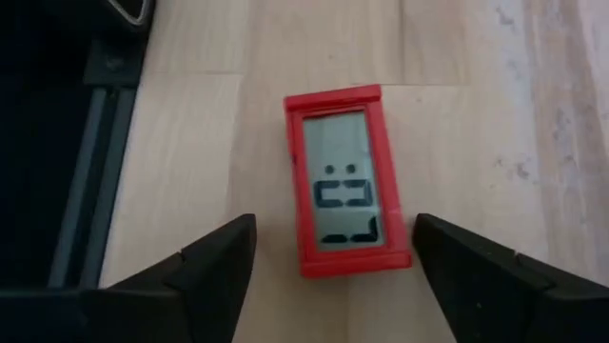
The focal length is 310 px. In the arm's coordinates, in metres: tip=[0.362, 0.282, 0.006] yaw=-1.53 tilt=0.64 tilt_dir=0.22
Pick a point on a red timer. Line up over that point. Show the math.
Red timer: pixel (344, 179)
Where the gripper would land: (335, 226)
Error right in the picture ≈ 0.004 m
Error up in the picture ≈ 0.015 m
Picture right, in the arm's axes = (cos(yaw), sin(yaw)) = (cos(-1.53), sin(-1.53)) = (0.041, -0.999)
Picture up, in the arm's axes = (-sin(yaw), cos(yaw)) = (0.999, 0.041)
Move = error right × picture right + error up × picture up = 0.004 × (0.041, -0.999) + 0.015 × (0.999, 0.041) = (0.015, -0.003) m
Goal = tip + move = (0.362, 0.282) + (0.015, -0.003) = (0.377, 0.279) m
Length of the move = √(0.015² + (-0.003)²) = 0.015 m
Lined up before the move (within 0.02 m)? 0.015 < 0.02, so yes
